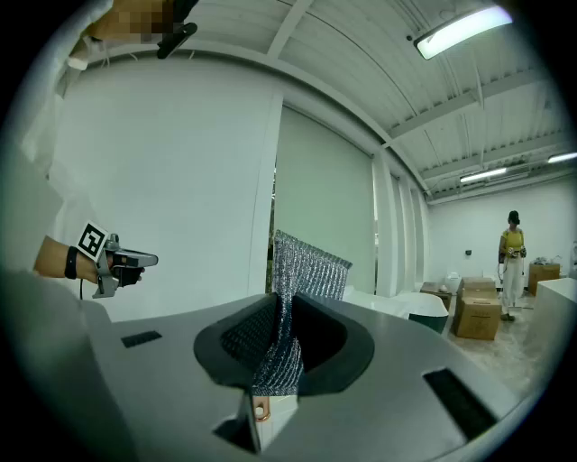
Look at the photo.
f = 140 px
The photo places the scrubber seen at (306, 270) at a depth of 110 mm.
The camera is separated from the spot at pixel (291, 115) by 1176 mm.
From where the picture was taken, the spot at pixel (323, 234) is about 1192 mm away.
The estimated depth of the spot at pixel (268, 183) from the camera is 781 mm.
Seen from the camera, the spot at pixel (261, 128) lies at a depth of 794 mm.
Looking at the spot at pixel (234, 285) and the spot at pixel (255, 124), the camera sits closer to the spot at pixel (234, 285).
From the viewpoint of this photo, the spot at pixel (333, 263) is 110 mm away.
The estimated distance from the spot at pixel (261, 128) to the spot at pixel (234, 285) is 986 mm.
